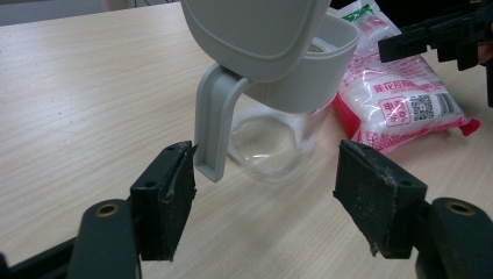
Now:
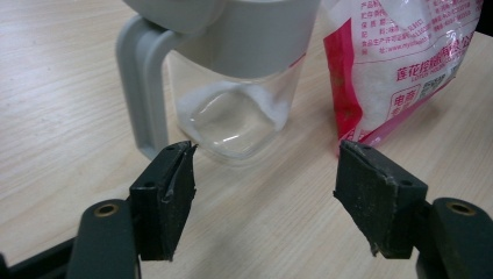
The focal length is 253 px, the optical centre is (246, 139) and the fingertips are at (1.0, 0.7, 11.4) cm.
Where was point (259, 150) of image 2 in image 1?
[291, 170]
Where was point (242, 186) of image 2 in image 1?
[279, 201]
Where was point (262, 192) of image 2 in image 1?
[298, 206]
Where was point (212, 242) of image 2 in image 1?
[257, 249]
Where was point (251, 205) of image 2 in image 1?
[288, 218]
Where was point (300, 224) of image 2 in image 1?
[331, 236]
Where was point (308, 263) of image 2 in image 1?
[340, 270]
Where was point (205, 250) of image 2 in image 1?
[252, 256]
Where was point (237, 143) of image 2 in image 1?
[272, 163]
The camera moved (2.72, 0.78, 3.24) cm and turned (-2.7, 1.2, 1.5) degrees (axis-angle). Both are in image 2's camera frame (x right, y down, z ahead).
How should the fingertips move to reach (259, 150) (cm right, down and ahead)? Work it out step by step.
Match in image 1: (291, 170)
Lens distortion: small
Without the rotation = (291, 170) rotated by (2.7, -1.2, -1.5) degrees = (286, 157)
Disparity in x = 286 − 259 = 27 px
Pixels from centre = 286 − 246 = 40 px
Depth = (focal length × move right − pixels from centre × move ahead) / disparity = (253 × 2.72 − 40 × 3.24) / 27 = (688.16 − 129.6) / 27 = 558.56 / 27 = 20.7 cm
Right of the camera = (x − centre x) × depth / focal length = (259 − 246) × 20.7 / 253 = 1.1 cm
Down from the camera = (y − centre y) × depth / focal length = (150 − 139) × 20.7 / 253 = 0.9 cm
From the fingertips = (right, down, depth) − fingertips = (1.1, 0.9, 20.7) − (1.0, 0.7, 11.4) = (0.1, 0.2, 9.3) cm
Between the fingers? no
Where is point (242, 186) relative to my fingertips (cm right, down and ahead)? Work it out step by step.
Match in image 1: (279, 201)
Lens distortion: small
Without the rotation = (279, 201) rotated by (2.7, -1.2, -1.5) degrees = (275, 188)
Disparity in x = 275 − 242 = 33 px
Pixels from centre = 275 − 246 = 29 px
Depth = (focal length × move right − pixels from centre × move ahead) / disparity = (253 × 2.72 − 29 × 3.24) / 33 = (688.16 − 93.96) / 33 = 594.2 / 33 = 18.0 cm
Right of the camera = (x − centre x) × depth / focal length = (242 − 246) × 18.0 / 253 = -0.3 cm
Down from the camera = (y − centre y) × depth / focal length = (186 − 139) × 18.0 / 253 = 3.3 cm
From the fingertips = (right, down, depth) − fingertips = (-0.3, 3.3, 18.0) − (1.0, 0.7, 11.4) = (-1.3, 2.6, 6.6) cm
Between the fingers? no
